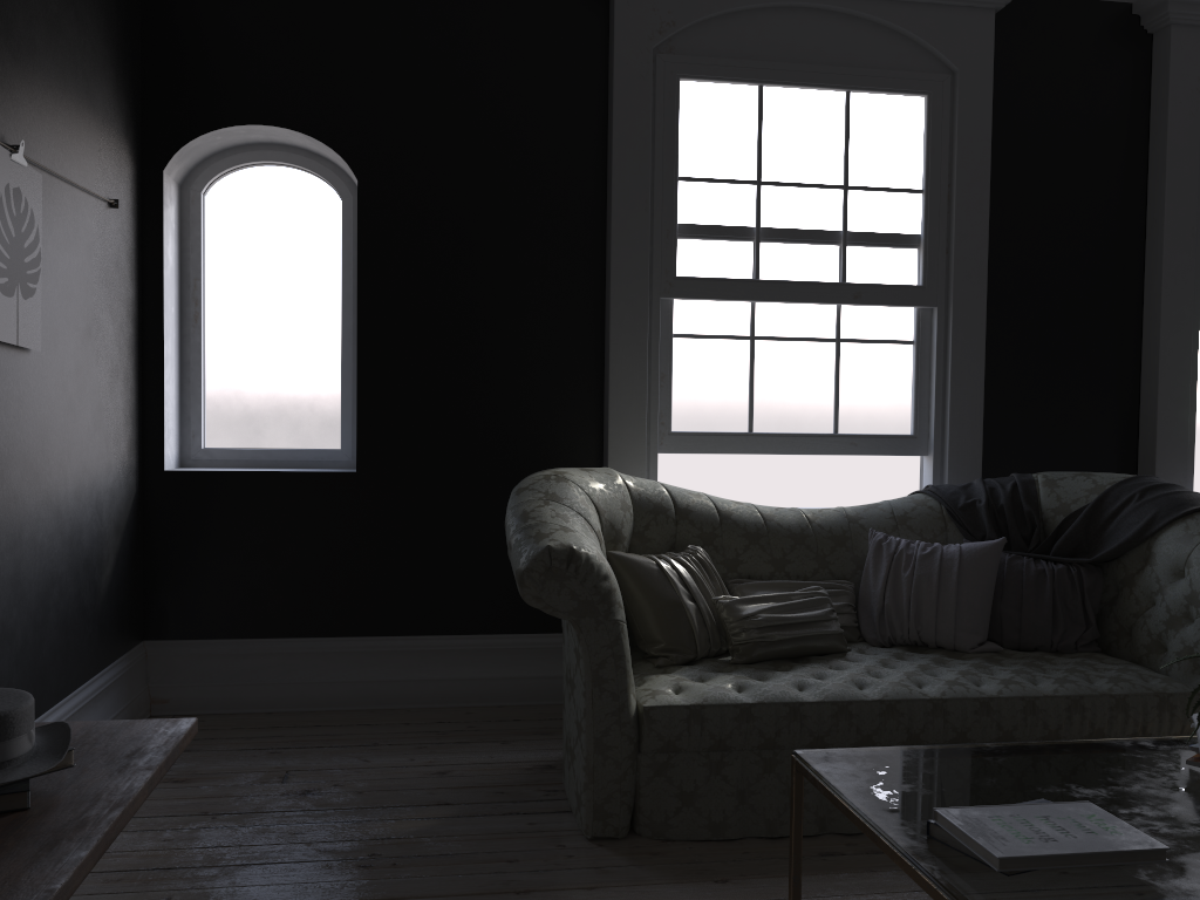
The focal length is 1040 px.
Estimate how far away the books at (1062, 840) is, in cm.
179.3
